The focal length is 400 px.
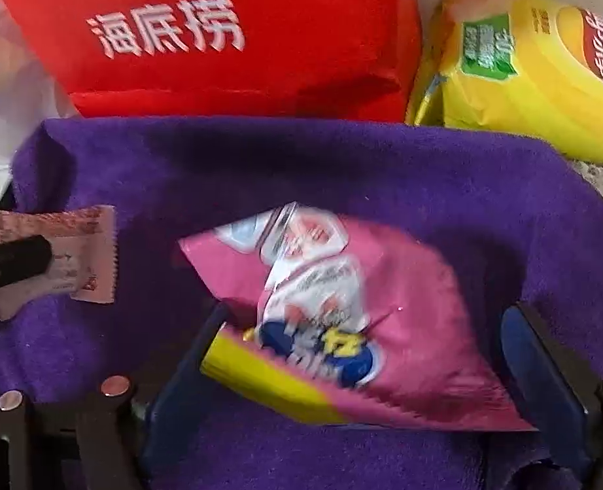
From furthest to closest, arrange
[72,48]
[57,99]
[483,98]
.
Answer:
[57,99], [72,48], [483,98]

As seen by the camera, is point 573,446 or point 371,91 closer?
point 573,446

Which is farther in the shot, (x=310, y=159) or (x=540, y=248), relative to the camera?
(x=310, y=159)

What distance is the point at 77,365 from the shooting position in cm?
18.8

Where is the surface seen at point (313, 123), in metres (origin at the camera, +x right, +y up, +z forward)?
(0.005, 0.055, 0.179)

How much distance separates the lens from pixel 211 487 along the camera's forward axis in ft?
0.476

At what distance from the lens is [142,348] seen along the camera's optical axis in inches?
7.22

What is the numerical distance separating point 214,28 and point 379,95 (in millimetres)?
79

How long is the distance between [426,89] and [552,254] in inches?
3.75

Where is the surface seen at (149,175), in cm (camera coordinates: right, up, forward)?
(-9.3, 3.9, 22.9)

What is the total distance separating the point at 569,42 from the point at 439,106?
8.5cm

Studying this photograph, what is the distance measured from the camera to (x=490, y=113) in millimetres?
162

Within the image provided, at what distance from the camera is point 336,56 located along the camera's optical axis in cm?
14.9

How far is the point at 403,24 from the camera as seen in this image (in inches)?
5.52

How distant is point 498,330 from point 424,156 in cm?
8.1

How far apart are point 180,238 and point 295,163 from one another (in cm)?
7.3

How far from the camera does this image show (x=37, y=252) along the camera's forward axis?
0.159 m

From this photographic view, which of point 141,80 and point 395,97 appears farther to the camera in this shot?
point 141,80

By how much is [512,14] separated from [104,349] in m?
0.278

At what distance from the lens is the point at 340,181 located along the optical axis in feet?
0.628

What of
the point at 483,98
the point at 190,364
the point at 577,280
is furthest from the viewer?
the point at 483,98

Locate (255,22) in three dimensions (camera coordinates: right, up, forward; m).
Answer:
(-0.021, 0.087, 0.143)

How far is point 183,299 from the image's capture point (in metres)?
0.191
